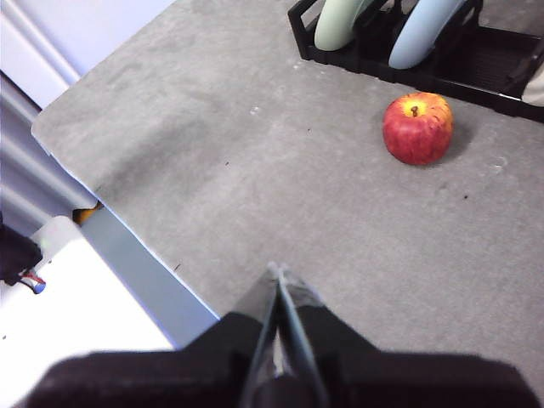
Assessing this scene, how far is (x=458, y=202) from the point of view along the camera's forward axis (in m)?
0.393

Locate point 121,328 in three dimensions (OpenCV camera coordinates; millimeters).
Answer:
(-176, 141, 430)

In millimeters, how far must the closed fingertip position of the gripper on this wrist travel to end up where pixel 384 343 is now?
249

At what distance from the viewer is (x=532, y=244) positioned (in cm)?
34.9

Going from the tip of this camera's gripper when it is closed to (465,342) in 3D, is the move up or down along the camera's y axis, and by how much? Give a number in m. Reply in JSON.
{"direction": "down", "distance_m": 0.091}

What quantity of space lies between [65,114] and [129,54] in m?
0.178

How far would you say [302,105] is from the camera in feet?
1.787

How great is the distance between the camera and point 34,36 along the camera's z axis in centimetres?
122.5

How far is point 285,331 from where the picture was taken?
0.351ft

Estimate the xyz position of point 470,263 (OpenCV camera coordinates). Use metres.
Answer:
(0.177, 0.056, 0.357)

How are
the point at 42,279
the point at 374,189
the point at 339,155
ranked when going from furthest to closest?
1. the point at 42,279
2. the point at 339,155
3. the point at 374,189

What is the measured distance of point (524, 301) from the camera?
0.325 meters

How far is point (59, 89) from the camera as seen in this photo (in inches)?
53.77

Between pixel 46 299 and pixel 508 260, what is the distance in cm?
52.4

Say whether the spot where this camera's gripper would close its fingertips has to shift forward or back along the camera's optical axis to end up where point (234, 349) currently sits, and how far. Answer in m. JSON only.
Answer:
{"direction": "back", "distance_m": 0.056}

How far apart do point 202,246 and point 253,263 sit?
0.243 ft

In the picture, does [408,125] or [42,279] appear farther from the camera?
[42,279]

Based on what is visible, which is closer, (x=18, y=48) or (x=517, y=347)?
(x=517, y=347)

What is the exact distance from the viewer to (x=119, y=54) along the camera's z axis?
804 millimetres

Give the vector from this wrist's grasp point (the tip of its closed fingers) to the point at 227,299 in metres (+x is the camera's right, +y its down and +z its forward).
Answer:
(-0.055, 0.079, 0.279)

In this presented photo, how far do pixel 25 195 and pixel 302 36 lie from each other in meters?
1.290

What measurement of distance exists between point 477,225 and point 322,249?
0.153m

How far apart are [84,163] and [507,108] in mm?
603

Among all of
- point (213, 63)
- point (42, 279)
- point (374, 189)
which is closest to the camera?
point (374, 189)

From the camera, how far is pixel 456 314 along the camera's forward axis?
1.104 feet

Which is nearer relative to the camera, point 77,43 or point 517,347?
point 517,347

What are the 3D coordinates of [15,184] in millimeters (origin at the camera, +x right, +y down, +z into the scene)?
(-941, -67, 1376)
